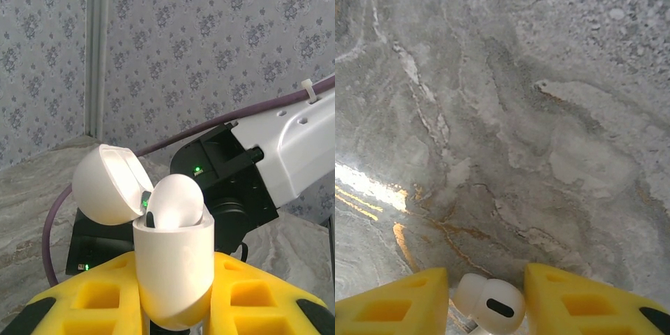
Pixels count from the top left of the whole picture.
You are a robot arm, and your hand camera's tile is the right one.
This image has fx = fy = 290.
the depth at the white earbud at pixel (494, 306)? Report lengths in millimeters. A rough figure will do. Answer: Around 85 mm.
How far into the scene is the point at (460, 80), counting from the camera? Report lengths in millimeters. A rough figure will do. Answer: Around 76 mm.
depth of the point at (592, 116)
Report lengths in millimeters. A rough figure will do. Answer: Around 79 mm.
